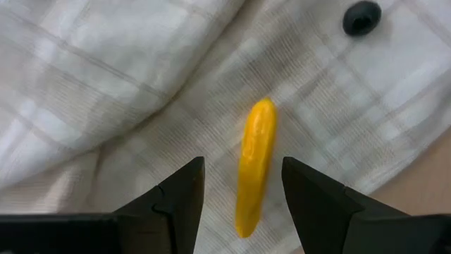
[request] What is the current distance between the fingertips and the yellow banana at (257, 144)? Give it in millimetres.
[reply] Estimated at 14 millimetres.
